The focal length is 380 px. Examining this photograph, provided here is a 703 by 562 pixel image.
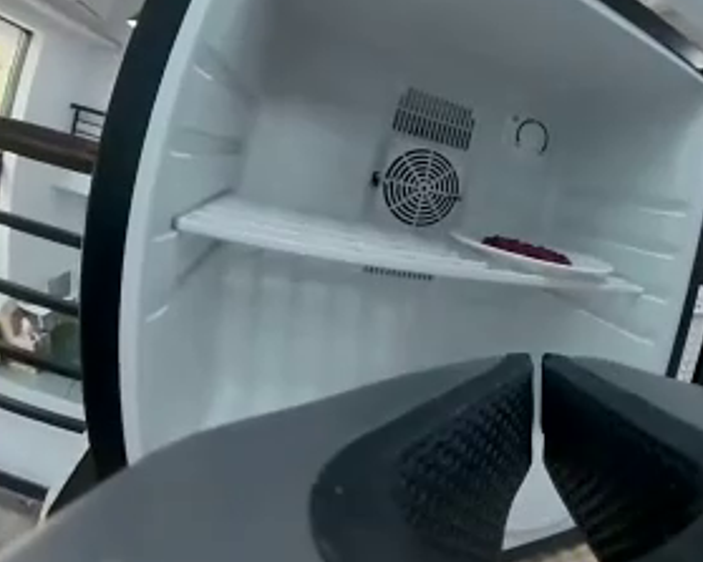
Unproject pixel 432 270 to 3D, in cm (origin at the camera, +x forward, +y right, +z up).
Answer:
(24.3, 4.9, 0.5)

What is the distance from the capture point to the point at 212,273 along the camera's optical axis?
1.187 feet

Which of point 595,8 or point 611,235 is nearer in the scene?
point 595,8

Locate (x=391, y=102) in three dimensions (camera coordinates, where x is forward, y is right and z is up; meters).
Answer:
(0.366, 0.031, 0.178)

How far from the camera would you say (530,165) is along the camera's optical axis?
1.311 feet

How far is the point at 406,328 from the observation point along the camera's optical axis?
0.446 metres

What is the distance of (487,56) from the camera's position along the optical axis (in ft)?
0.964

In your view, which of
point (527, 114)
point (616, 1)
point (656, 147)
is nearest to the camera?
point (616, 1)

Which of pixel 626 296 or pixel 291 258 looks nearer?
pixel 626 296

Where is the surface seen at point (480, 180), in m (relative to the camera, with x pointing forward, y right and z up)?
(0.400, 0.137, 0.109)

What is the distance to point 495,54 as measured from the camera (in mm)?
282

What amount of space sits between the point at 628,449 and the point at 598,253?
342mm

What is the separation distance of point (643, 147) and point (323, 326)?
378mm

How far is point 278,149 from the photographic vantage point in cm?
37.0

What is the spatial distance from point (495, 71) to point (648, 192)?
20.2 cm

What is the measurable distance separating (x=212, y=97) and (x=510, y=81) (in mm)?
290

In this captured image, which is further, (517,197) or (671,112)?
(517,197)

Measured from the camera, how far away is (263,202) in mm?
379

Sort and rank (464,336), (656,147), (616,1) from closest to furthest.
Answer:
(616,1)
(656,147)
(464,336)

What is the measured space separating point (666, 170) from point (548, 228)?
17.7 cm

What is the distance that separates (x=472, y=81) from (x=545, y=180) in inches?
6.04

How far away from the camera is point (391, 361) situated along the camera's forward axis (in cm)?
45.4

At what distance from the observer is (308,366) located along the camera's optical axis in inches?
17.36
